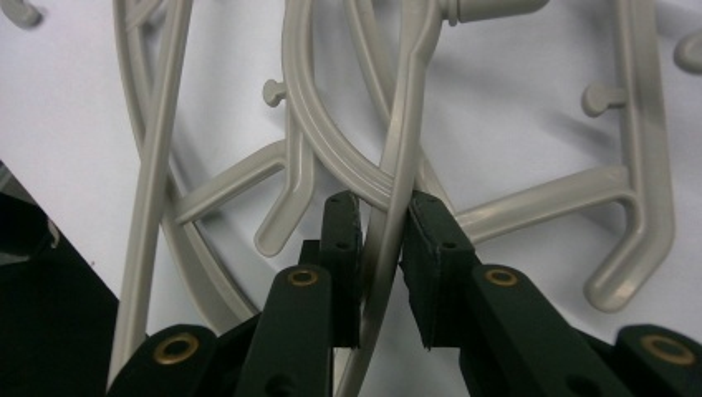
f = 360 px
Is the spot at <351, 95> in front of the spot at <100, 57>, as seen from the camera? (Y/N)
Y
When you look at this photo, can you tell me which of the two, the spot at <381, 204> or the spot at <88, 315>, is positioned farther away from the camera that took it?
the spot at <88, 315>
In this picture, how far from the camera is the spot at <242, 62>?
0.157 m
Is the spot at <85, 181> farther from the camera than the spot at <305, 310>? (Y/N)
Y
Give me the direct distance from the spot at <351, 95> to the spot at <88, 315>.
0.210 m
